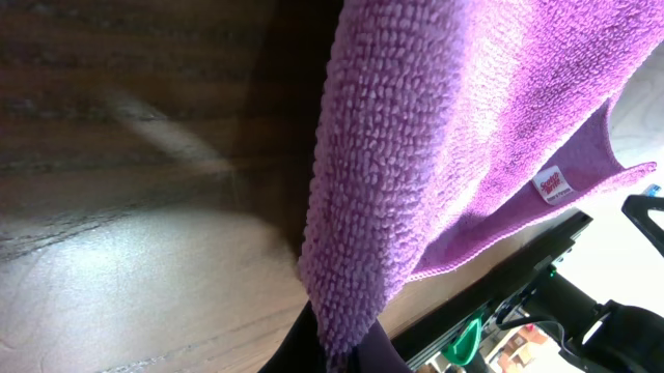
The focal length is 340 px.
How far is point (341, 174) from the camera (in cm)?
7.4
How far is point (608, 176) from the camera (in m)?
0.19
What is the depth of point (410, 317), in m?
0.27
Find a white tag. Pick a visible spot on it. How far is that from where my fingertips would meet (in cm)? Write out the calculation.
Where the fingertips would meet: at (330, 306), depth ≈ 9.5 cm
White tag: at (550, 181), depth ≈ 19.9 cm
Forward = object depth − fingertip depth = 19.9 − 9.5 = 10.4 cm
Right of the fingertips ≈ 13.0 cm
Down from the fingertips ≈ -3.7 cm
Distance = √(forward² + right² + down²) = √(10.4² + 13.0² + (-3.7)²) = 17.1 cm
